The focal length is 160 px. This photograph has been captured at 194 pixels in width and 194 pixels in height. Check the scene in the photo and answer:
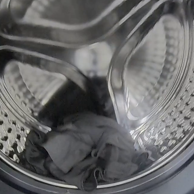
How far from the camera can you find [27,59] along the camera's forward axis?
362mm

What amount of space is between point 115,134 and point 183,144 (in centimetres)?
13.0

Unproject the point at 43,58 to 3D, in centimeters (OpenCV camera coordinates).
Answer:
(-12.2, -8.7, 35.4)

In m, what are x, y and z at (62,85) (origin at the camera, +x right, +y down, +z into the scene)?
(-0.090, -0.030, 0.410)

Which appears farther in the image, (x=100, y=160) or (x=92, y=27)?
(x=92, y=27)

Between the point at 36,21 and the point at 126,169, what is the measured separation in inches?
13.41

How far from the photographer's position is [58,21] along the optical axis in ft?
1.04

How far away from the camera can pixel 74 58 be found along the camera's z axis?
347 mm

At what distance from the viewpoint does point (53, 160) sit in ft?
0.87

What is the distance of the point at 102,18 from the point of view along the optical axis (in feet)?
1.01

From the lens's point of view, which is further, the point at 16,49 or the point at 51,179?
the point at 16,49

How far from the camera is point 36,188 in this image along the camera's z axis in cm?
19.4

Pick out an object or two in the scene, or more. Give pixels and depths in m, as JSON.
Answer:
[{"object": "drum", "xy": [93, 35], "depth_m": 0.322}]

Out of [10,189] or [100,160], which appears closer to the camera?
[10,189]

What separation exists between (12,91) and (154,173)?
37.6 centimetres

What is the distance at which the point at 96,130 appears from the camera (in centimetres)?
31.2

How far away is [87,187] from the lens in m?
0.22

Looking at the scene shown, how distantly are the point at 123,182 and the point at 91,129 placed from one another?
0.12 metres
